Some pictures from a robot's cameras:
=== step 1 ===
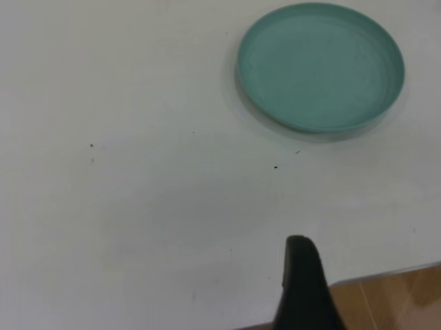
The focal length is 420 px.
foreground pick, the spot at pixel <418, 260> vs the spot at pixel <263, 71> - The spot at pixel <418, 260>.
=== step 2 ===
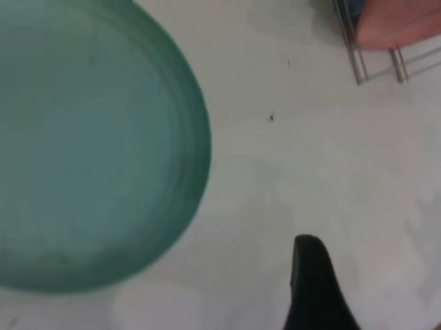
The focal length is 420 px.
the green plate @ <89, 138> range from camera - 281 mm.
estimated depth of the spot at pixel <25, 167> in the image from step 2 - 256 mm.
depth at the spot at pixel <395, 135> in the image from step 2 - 488 mm.
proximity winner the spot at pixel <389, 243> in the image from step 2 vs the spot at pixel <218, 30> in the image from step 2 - The spot at pixel <218, 30> in the image from step 2.
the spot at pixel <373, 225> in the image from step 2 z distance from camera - 439 mm.
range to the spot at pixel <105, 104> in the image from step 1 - 509 mm.
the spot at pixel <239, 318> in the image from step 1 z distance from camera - 401 mm.
